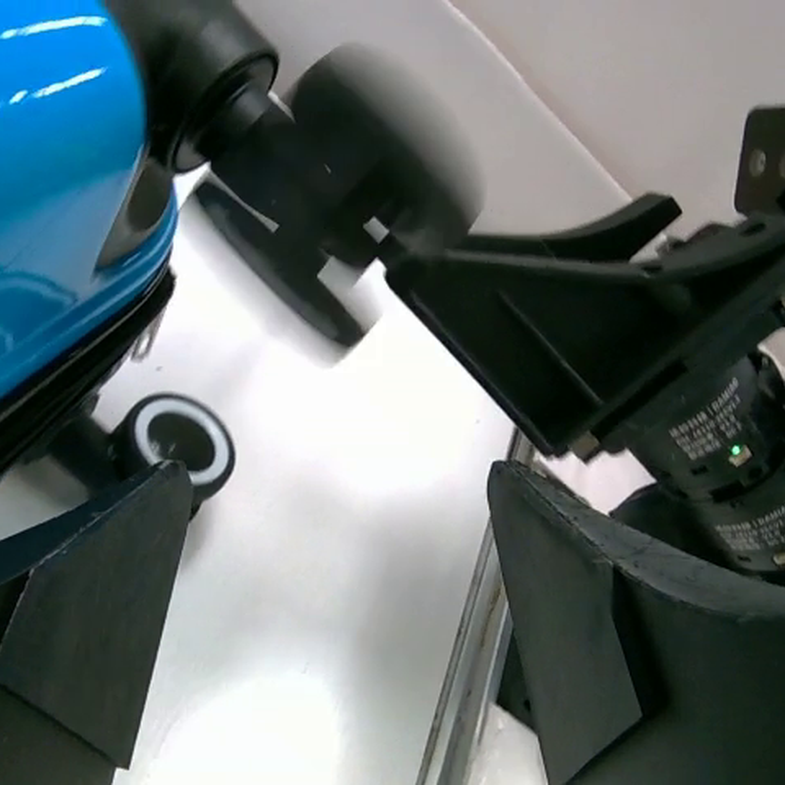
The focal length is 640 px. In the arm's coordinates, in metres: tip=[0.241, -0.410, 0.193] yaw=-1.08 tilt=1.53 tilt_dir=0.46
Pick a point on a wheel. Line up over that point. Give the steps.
Wheel: at (169, 426)
Spot straight below the gripper: (110, 650)
Error right in the image: about -0.003 m
Error up in the image: about 0.096 m
Image right, in the arm's axes = (cos(yaw), sin(yaw)) = (cos(-1.08), sin(-1.08)) = (0.471, -0.882)
Image up, in the arm's axes = (-sin(yaw), cos(yaw)) = (0.882, 0.471)
Move = error right * image right + error up * image up = -0.003 * (0.471, -0.882) + 0.096 * (0.882, 0.471) = (0.083, 0.048) m
Goal = tip + move = (0.241, -0.410) + (0.083, 0.048) = (0.324, -0.362) m
Length of the move = sqrt(0.083^2 + 0.048^2) = 0.096 m
Already lined up (within 0.02 m)? 0.096 >= 0.02, so no
